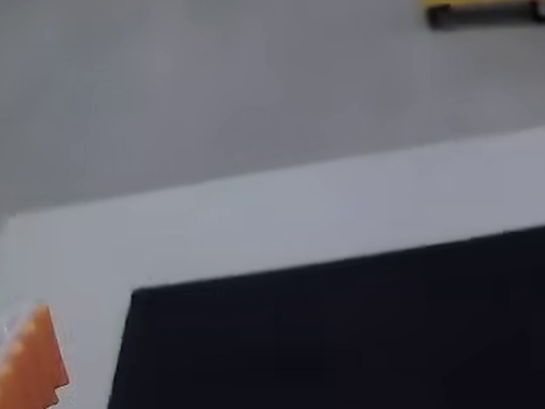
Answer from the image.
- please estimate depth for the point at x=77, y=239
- approximately 0.93 m
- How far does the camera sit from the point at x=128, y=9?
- approximately 4.99 m
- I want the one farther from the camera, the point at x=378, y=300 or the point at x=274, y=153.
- the point at x=274, y=153
